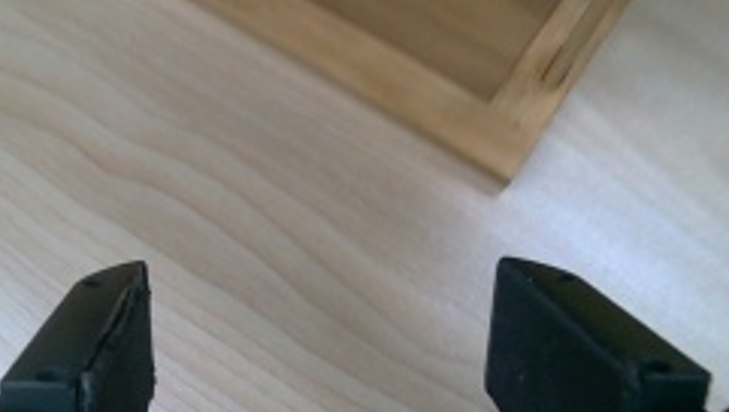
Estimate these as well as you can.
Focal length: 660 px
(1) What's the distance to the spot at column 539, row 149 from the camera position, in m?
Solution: ~0.243m
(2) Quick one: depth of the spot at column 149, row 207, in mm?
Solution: ~230mm
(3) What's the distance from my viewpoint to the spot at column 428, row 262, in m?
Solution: ~0.229m
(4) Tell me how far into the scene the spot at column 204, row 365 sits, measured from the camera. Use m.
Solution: ~0.213m
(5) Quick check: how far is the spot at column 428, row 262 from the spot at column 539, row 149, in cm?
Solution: ~5.7cm
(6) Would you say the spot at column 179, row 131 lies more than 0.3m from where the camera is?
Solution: No
